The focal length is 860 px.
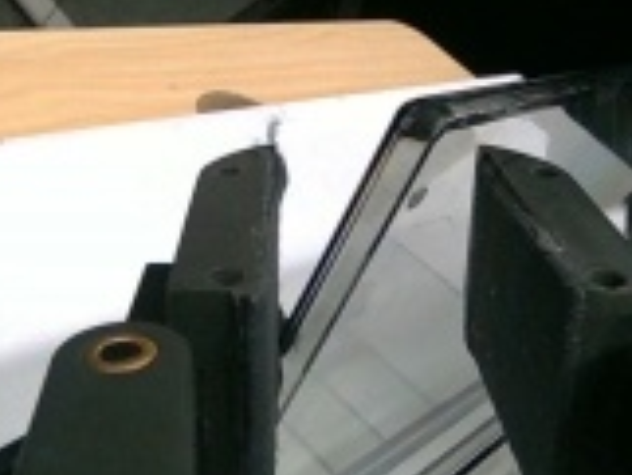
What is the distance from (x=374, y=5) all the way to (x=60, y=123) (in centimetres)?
115.7

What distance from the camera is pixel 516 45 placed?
4.205 ft

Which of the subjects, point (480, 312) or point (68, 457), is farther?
point (480, 312)

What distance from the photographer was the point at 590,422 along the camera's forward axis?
0.08 metres

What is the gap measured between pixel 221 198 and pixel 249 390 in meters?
0.02

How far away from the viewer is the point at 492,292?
0.10 m

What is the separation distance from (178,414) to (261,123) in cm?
34.8

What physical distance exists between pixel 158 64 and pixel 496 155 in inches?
14.37

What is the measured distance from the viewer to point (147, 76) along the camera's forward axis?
43.1 cm

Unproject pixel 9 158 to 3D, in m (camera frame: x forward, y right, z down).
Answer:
(0.309, -0.112, -0.029)

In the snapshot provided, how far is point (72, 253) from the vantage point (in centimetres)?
29.0

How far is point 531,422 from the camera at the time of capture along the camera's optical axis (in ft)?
0.28

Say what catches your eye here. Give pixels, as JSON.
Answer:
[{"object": "lid", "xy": [363, 225]}]

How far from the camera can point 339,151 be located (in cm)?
41.5

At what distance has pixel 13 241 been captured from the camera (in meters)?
0.28

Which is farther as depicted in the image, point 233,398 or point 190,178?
point 190,178

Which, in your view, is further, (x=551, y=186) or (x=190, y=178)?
(x=190, y=178)

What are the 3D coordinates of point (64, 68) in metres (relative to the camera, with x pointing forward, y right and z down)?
(0.404, -0.121, -0.082)
